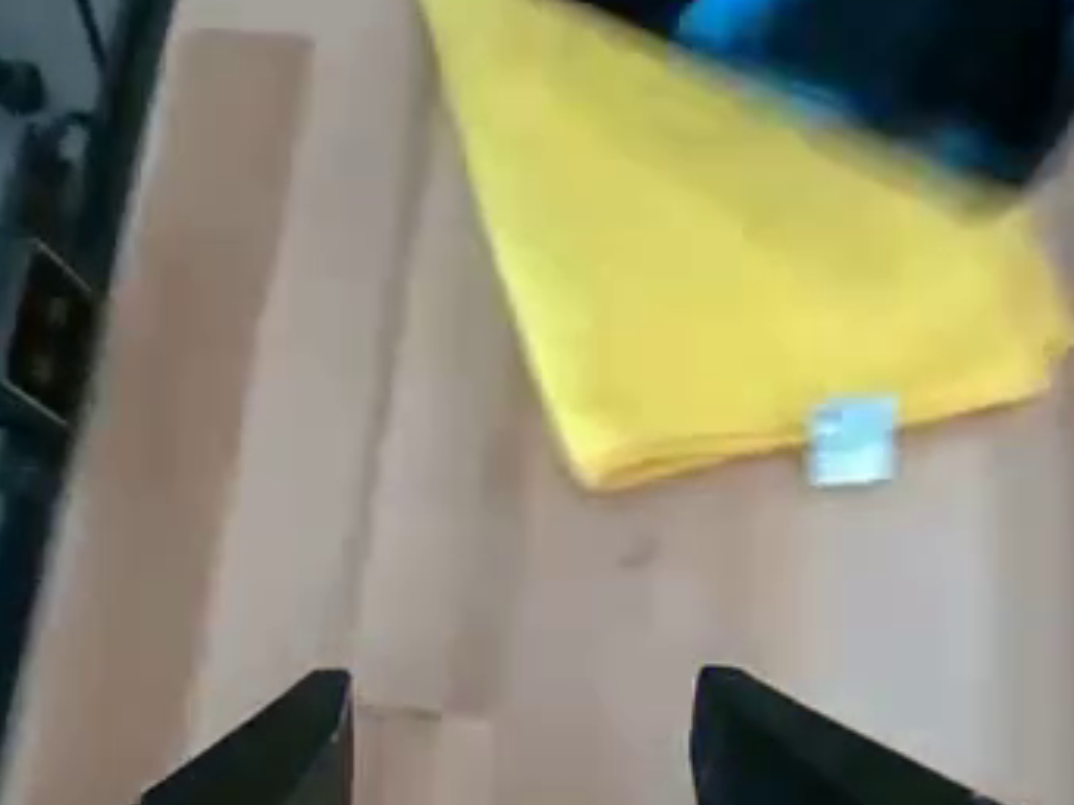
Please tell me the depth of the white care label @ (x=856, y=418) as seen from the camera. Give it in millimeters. about 294 mm
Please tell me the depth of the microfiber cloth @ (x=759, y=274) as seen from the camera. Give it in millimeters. about 304 mm
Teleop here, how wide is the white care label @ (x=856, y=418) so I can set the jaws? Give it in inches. about 1.0 in
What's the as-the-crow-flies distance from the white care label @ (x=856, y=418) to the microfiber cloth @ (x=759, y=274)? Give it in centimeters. about 5.2 cm
